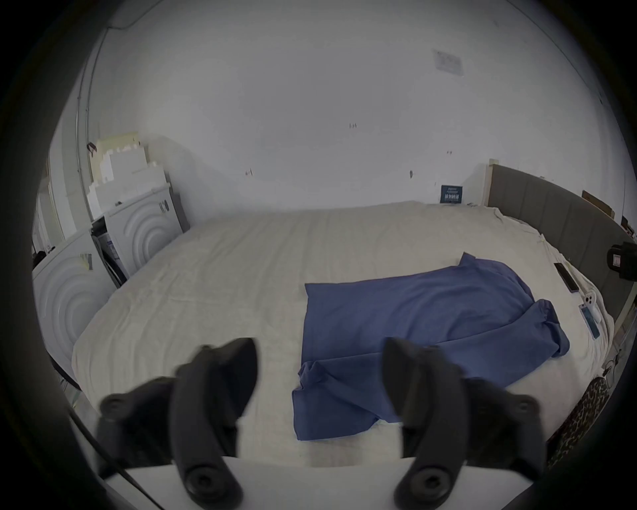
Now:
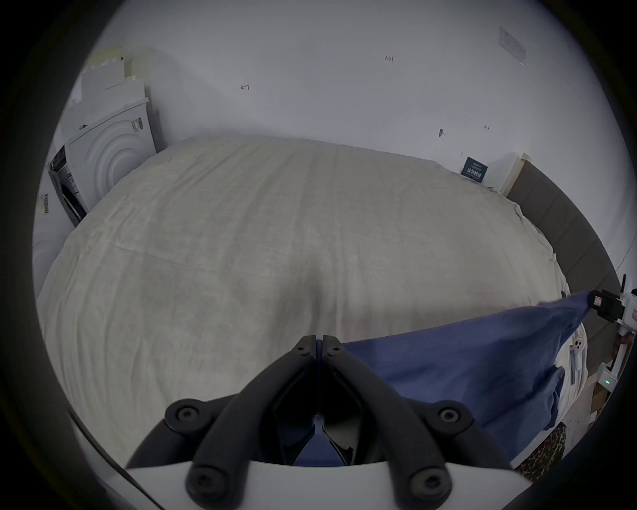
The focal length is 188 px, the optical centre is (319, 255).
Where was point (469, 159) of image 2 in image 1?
[443, 187]
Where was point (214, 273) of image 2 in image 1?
[250, 308]
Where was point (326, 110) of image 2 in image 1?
[315, 183]
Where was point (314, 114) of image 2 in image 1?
[306, 188]
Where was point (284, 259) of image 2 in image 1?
[294, 295]
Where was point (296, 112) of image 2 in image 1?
[292, 189]
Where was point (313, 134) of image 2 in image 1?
[309, 204]
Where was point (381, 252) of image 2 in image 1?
[359, 281]
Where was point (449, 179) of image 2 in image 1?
[426, 211]
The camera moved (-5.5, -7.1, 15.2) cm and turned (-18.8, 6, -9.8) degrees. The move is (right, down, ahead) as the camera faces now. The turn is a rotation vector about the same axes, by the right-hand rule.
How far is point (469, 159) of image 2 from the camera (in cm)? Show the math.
Match in image 1: (443, 187)
Lens distortion: too large to triangulate
Depth ≈ 73.8 cm
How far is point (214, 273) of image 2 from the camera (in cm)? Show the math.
Match in image 1: (250, 308)
Lens distortion: too large to triangulate
Depth ≈ 26.0 cm
